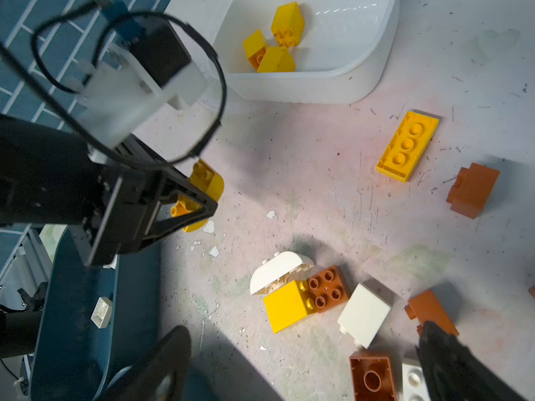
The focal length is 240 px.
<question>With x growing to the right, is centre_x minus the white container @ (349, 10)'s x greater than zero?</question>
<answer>no</answer>
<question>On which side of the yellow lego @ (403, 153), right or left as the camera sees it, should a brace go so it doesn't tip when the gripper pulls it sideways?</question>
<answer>left</answer>
